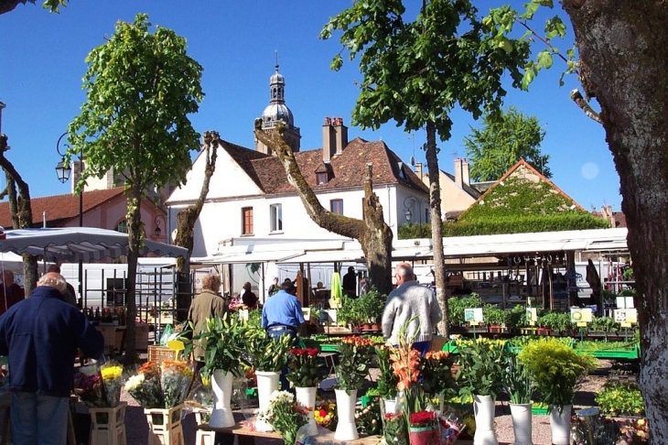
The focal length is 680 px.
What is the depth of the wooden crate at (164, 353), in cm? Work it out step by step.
Edge pixels: (147, 350), (177, 353)
Real size ≈ 36.5 cm
Apparent size = sqrt((177 - 147)^2 + (353 - 350)^2) = 30 px
Distance from the camera = focal length * real size / apparent size = 680 * 36.5 / 30 = 827.3 cm
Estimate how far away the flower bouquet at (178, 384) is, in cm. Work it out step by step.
Edge pixels: (169, 360), (169, 408)
Real size ≈ 37.5 cm
Apparent size = 408 - 360 = 48 px
Distance from the camera = focal length * real size / apparent size = 680 * 37.5 / 48 = 531.2 cm
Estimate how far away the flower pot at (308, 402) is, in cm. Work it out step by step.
Edge pixels: (307, 387), (308, 435)
Real size ≈ 36.5 cm
Apparent size = sqrt((308 - 307)^2 + (435 - 387)^2) = 48 px
Distance from the camera = focal length * real size / apparent size = 680 * 36.5 / 48 = 517.1 cm
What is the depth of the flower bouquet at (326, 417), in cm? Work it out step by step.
Edge pixels: (326, 401), (327, 428)
Real size ≈ 21.3 cm
Apparent size = sqrt((327 - 326)^2 + (428 - 401)^2) = 27 px
Distance from the camera = focal length * real size / apparent size = 680 * 21.3 / 27 = 536.4 cm
